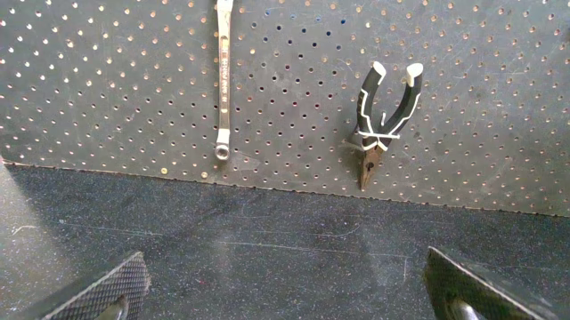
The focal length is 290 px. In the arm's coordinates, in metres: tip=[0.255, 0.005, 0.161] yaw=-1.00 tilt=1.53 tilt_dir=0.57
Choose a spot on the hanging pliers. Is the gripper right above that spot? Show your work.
Hanging pliers: at (366, 105)
Going straight down, the gripper lands: below the picture
Offset right in the picture: about 0.075 m
Offset up in the picture: about 0.218 m
Picture right, in the arm's axes = (cos(yaw), sin(yaw)) = (cos(-1.00), sin(-1.00)) = (0.540, -0.841)
Picture up, in the arm's axes = (-sin(yaw), cos(yaw)) = (0.841, 0.540)
Move = offset right * picture right + offset up * picture up = 0.075 * (0.540, -0.841) + 0.218 * (0.841, 0.540) = (0.224, 0.055) m
New position = tip + move = (0.255, 0.005) + (0.224, 0.055) = (0.479, 0.060) m
Distance to move = sqrt(0.224^2 + 0.055^2) = 0.231 m
Lined up (within 0.02 m)? 0.231 >= 0.02, so no
